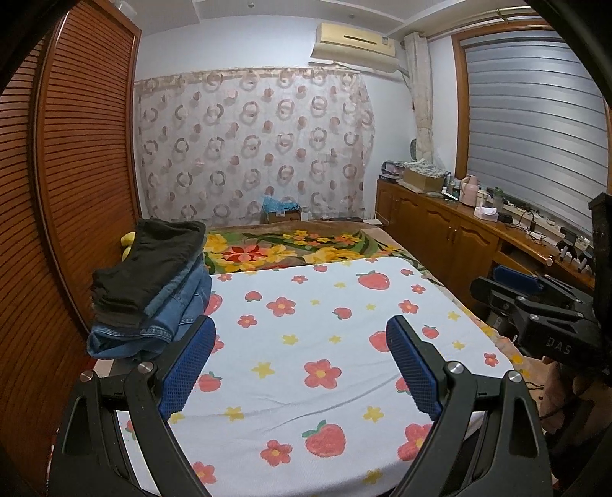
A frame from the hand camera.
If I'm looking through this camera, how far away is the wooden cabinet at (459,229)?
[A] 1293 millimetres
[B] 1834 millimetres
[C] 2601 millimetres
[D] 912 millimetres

A

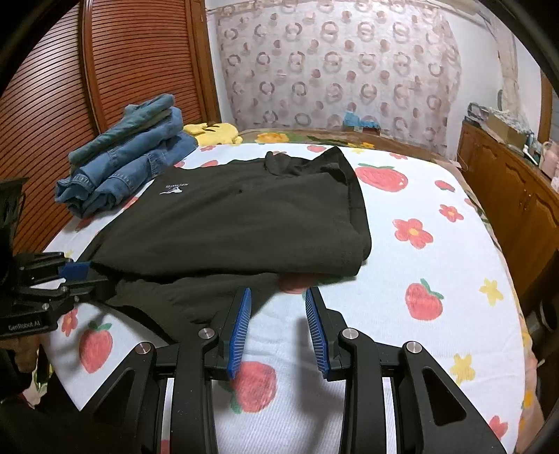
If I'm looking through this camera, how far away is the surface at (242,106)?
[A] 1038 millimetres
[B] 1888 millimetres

B

